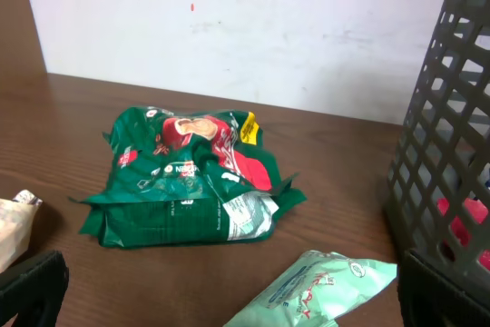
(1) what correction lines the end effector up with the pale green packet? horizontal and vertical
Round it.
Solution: Right: 9 cm / down: 10 cm.
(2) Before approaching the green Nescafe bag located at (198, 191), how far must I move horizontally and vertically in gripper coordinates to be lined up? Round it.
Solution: Left: 1 cm / down: 7 cm.
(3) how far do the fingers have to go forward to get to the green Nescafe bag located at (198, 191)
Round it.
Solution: 17 cm.
